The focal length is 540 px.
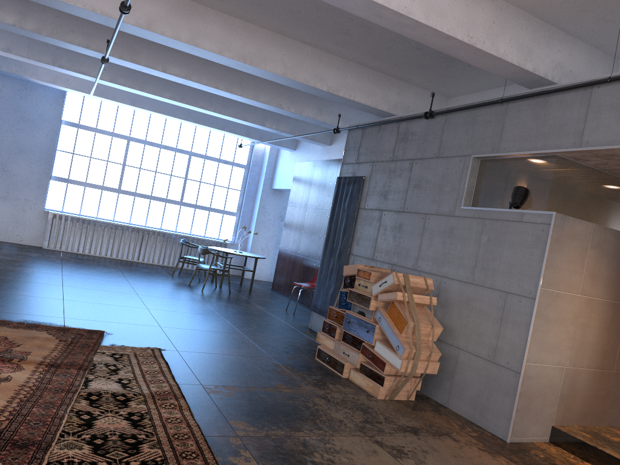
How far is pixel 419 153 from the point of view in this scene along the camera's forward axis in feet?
22.6

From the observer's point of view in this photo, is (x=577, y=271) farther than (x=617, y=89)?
Yes

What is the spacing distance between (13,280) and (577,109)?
774 centimetres

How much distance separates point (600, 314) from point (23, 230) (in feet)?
39.3

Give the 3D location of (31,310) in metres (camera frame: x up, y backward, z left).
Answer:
(-0.78, -6.32, 3.55)

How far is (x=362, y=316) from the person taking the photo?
611cm

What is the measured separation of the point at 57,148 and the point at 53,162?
13.4 inches

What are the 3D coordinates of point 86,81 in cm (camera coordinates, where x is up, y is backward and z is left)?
(338, -1112, 510)

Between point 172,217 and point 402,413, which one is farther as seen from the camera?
point 172,217

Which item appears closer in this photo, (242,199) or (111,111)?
(111,111)

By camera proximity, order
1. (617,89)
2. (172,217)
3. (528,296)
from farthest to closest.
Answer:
(172,217) → (528,296) → (617,89)

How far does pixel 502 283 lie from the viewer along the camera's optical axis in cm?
527

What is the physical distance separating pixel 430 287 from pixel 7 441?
401 centimetres

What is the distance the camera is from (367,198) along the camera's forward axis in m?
7.82

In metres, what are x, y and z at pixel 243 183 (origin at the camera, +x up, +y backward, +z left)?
(1.65, -14.61, 2.43)

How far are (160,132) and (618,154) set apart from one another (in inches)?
447

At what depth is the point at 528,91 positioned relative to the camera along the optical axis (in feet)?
17.7

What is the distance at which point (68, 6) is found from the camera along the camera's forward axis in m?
5.94

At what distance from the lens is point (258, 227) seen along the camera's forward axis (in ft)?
47.2

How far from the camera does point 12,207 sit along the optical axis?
12.1 metres

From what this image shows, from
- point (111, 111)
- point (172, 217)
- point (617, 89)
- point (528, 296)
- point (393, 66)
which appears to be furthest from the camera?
point (172, 217)

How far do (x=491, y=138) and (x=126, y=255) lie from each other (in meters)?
10.1

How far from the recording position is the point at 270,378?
5.46 m
